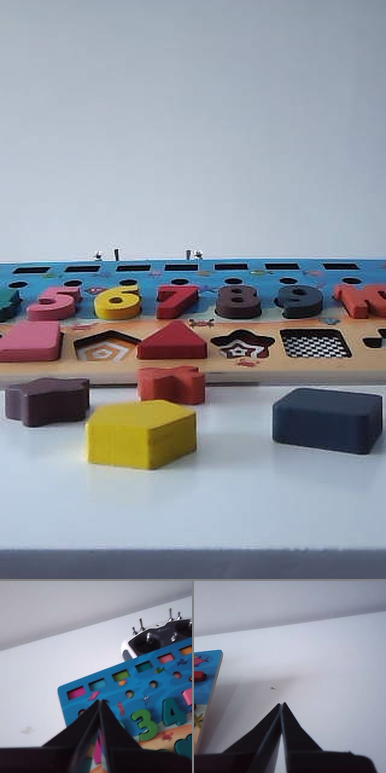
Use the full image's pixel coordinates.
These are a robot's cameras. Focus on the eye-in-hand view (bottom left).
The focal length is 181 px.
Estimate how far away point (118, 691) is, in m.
0.258
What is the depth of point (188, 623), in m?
0.338
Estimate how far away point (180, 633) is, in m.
0.322
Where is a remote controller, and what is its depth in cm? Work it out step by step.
Pixel: (160, 637)
Opposite edges: (122, 643), (191, 618)
Size in the image = √((191 − 122)² + (643 − 618)²) = 73 px
Physical size ≈ 13.9 cm
Depth = focal length × physical size / size in the image = 181 × 13.9 / 73 = 34.5 cm
